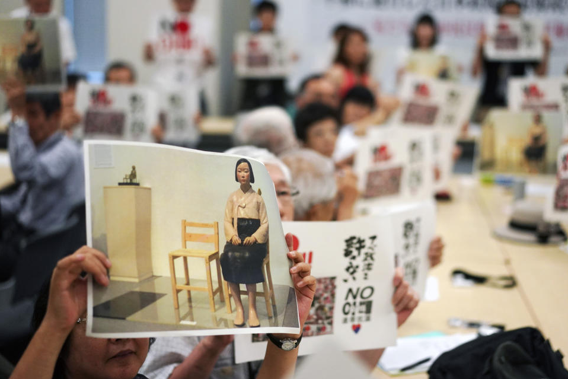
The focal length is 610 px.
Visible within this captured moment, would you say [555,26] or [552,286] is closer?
[552,286]

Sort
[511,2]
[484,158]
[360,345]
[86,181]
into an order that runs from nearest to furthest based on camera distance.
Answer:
1. [86,181]
2. [360,345]
3. [484,158]
4. [511,2]

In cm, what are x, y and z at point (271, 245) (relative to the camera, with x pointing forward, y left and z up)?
(102, 2, -9)

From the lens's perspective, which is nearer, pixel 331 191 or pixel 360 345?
pixel 360 345

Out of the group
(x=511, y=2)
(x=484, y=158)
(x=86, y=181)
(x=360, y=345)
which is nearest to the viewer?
(x=86, y=181)

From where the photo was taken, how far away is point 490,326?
6.15 feet

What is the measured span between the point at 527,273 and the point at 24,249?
1.94m

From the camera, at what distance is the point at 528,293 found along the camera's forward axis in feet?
7.16

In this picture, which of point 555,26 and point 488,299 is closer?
point 488,299

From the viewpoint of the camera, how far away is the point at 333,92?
4.48 m

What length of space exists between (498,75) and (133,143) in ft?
18.9

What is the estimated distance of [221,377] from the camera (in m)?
1.54

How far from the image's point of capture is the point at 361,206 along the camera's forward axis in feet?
10.0

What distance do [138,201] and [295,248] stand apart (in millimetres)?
528

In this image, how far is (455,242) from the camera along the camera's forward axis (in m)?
2.90

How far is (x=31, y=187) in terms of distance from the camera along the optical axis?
320cm

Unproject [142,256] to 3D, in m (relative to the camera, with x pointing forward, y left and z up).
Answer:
(1.01, 0.23, -0.11)

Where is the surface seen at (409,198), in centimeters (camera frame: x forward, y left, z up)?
(316, -65, -5)

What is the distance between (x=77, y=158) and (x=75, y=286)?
2.43 meters

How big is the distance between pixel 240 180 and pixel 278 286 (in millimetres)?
193

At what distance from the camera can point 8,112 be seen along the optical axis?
5133mm

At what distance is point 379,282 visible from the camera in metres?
1.51

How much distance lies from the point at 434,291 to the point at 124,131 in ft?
7.92
